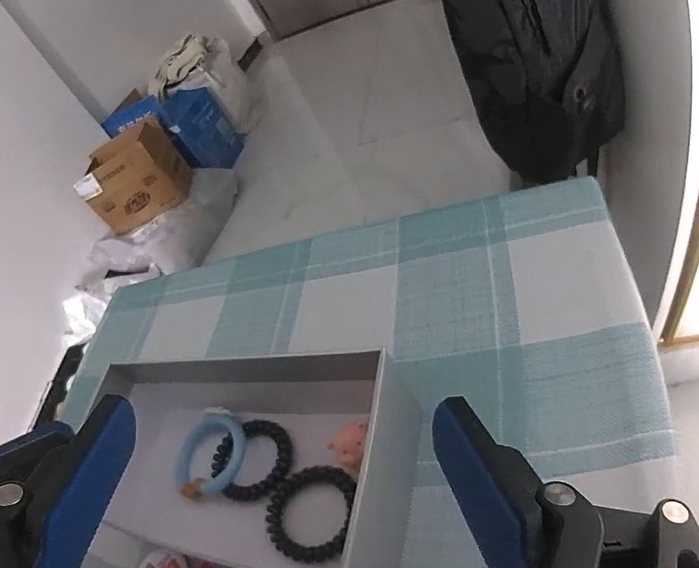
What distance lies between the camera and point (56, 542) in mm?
57

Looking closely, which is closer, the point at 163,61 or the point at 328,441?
the point at 328,441

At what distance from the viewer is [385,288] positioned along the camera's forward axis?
0.285 m

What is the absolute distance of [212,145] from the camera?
1.328 meters

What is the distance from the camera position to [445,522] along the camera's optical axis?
0.178 m

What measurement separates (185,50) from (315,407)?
1402mm

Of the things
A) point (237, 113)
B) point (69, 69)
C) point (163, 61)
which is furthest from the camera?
point (237, 113)

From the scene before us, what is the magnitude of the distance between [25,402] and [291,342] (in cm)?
101.0

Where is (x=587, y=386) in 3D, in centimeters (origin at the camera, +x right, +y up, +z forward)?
(11.6, -4.8, 19.0)

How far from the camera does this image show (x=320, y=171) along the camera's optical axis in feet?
3.960

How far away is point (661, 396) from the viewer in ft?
0.548

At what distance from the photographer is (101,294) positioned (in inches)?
41.13

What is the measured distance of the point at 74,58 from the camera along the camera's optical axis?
1.122 m

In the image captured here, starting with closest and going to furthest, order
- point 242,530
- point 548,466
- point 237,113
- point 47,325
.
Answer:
1. point 548,466
2. point 242,530
3. point 47,325
4. point 237,113

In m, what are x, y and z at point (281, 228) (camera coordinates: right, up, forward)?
(-0.168, 0.139, 1.102)

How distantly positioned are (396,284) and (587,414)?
0.145 metres

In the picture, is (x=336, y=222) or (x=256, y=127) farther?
(x=256, y=127)

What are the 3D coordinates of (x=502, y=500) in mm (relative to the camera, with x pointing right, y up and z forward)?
(31, -41, 76)

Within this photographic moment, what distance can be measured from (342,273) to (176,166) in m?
1.002

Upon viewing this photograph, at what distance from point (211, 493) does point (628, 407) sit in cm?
22.4

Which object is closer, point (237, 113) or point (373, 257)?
point (373, 257)

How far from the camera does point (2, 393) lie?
826mm

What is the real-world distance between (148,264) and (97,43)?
873 mm
